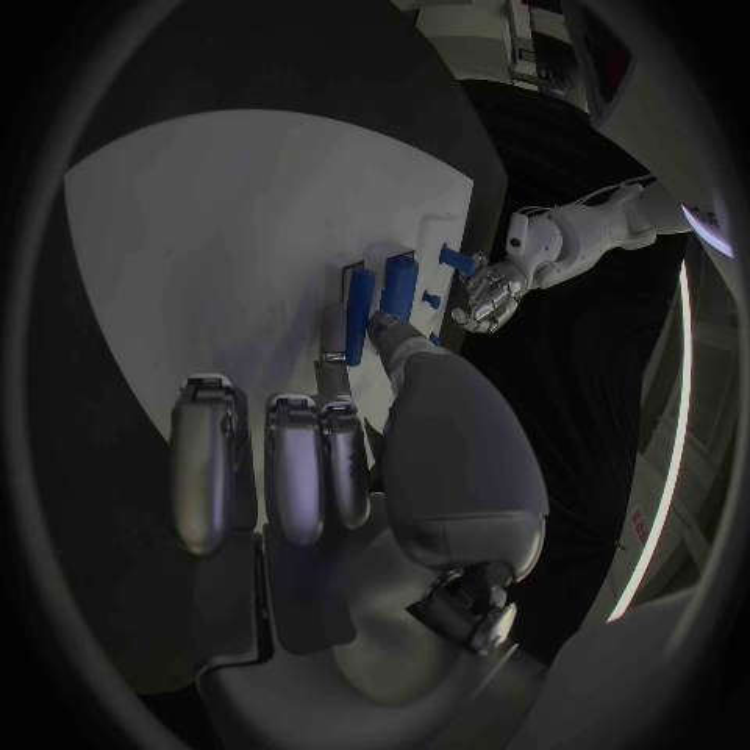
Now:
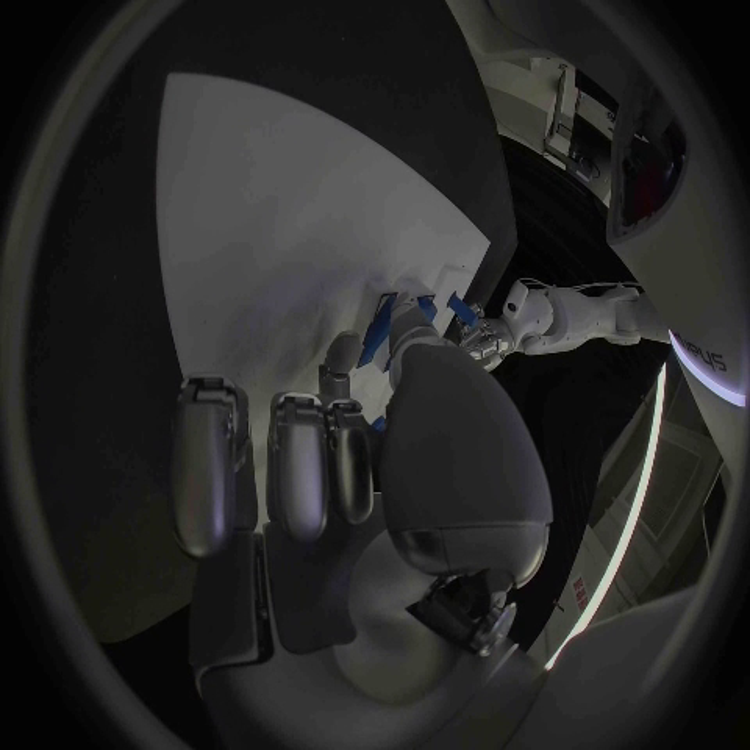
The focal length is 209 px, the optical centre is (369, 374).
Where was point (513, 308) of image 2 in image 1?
[516, 243]
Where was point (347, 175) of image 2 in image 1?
[261, 160]
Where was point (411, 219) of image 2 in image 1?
[361, 177]
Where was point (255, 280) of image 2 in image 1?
[195, 305]
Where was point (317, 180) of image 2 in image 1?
[227, 180]
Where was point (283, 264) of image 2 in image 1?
[219, 278]
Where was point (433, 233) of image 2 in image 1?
[396, 185]
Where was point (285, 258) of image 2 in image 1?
[219, 271]
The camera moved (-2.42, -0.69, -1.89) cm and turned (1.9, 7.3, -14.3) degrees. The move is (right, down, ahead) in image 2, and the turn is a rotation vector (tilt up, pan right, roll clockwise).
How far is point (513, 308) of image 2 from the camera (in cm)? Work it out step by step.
Match in image 1: (516, 243)
Lens distortion: too large to triangulate
Depth ≈ 35.3 cm
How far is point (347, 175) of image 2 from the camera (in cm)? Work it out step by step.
Match in image 1: (261, 160)
Lens distortion: too large to triangulate
Depth ≈ 7.9 cm
